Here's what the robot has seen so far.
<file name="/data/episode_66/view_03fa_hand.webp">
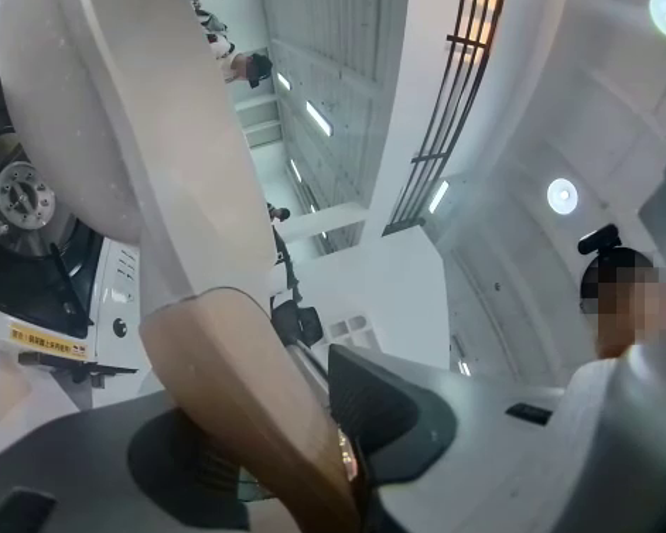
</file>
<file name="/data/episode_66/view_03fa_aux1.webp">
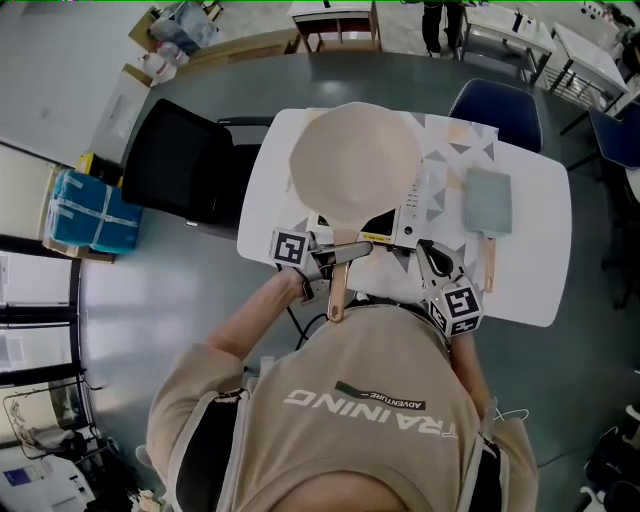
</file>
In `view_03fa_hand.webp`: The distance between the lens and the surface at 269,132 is 4.5 m.
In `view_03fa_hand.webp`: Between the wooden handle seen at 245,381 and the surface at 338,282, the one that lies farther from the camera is the surface at 338,282.
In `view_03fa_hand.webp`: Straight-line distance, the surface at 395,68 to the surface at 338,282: 2.9 m.
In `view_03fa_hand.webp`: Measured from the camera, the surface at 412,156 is 2.4 m away.
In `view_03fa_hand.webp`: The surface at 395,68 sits 1.4 m from the camera.
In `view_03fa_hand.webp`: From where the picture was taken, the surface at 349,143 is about 3.3 m away.
